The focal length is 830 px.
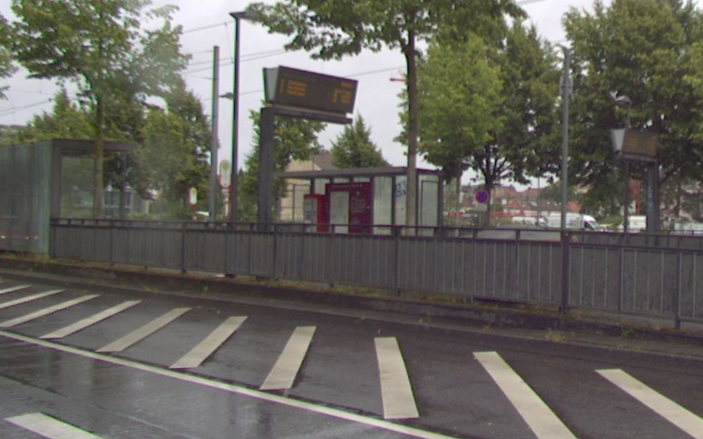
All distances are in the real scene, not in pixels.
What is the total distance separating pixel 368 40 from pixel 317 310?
153 inches

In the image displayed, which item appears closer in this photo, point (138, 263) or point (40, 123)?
point (138, 263)

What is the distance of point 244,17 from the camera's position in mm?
14789

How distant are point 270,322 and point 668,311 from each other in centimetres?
580

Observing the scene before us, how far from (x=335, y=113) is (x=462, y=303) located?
18.2 ft

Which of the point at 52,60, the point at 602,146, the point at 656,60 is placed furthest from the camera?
the point at 602,146

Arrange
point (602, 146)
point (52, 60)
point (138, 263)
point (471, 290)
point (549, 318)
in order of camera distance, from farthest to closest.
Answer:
point (602, 146), point (52, 60), point (138, 263), point (471, 290), point (549, 318)

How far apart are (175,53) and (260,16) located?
7.06 meters

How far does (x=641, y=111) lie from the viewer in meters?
32.1

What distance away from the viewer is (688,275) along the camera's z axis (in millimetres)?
7947

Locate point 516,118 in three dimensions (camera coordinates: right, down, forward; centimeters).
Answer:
(767, -457, 3798)

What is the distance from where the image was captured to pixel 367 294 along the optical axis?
1181 cm

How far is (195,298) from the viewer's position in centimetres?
1436

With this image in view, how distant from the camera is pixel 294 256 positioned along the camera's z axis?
13131 mm

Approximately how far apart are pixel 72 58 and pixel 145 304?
20.3 feet

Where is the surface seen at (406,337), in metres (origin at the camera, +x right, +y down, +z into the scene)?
(0.69, 1.39, 10.16)

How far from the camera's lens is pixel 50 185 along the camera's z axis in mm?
20429

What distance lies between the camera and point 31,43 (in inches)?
718

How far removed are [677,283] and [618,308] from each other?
80 cm

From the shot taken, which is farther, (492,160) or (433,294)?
(492,160)

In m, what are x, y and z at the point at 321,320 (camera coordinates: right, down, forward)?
(-0.36, 1.30, 11.42)

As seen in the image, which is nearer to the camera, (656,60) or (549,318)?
(549,318)

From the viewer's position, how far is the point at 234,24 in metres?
14.7
